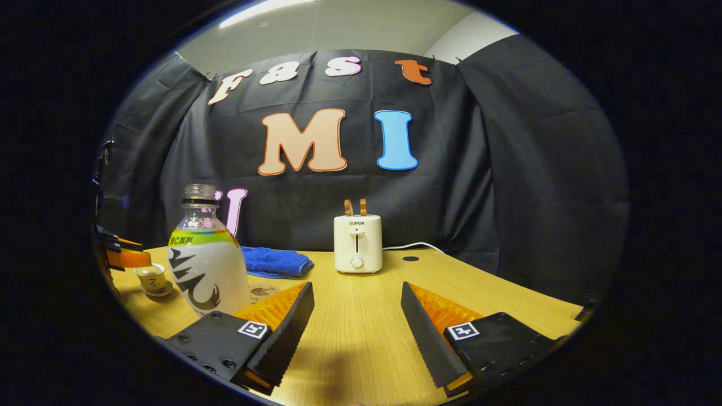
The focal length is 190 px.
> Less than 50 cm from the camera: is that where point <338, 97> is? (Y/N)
N
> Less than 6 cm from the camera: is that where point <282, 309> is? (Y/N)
N
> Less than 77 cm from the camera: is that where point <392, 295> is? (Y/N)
Y
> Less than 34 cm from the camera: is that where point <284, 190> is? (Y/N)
N
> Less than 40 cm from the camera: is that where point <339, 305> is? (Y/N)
Y
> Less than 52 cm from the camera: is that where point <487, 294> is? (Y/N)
Y
